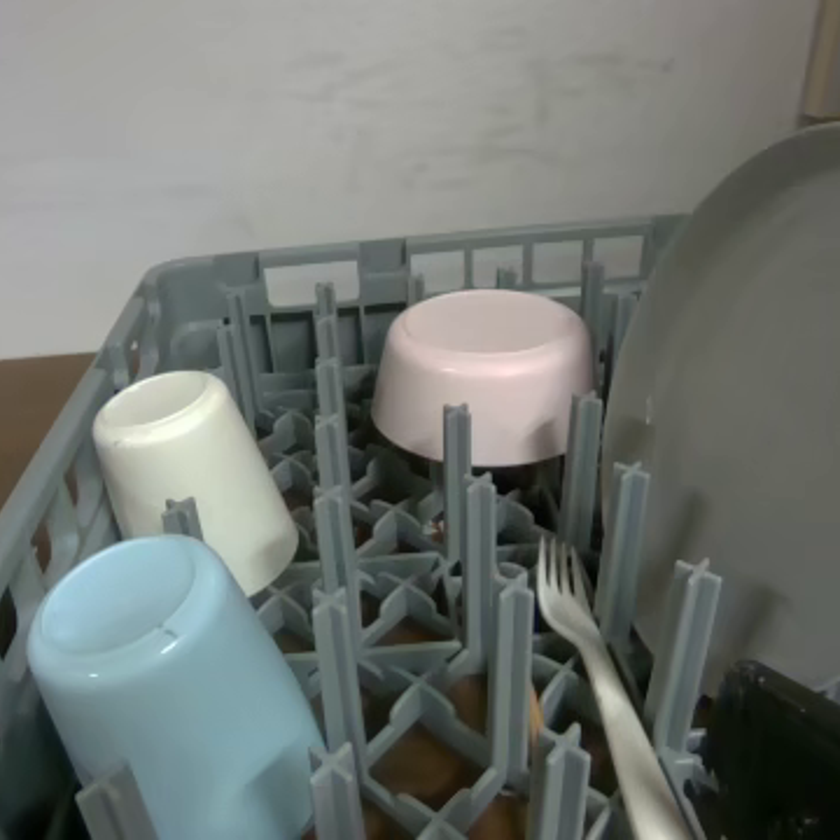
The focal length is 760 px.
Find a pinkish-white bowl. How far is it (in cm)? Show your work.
Pixel: (488, 346)
Edges: (379, 378), (591, 378)
Span in pixels = 591 - 379 = 212 px
True span: about 10.0 cm
Distance from the camera = focal length * true span / span in pixels = 760 * 10.0 / 212 = 35.8 cm
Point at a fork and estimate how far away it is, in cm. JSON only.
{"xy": [649, 794], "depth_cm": 22.1}
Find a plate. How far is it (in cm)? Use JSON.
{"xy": [820, 407], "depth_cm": 23.5}
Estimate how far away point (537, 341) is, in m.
0.349
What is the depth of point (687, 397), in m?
0.299
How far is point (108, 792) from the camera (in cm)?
18.4
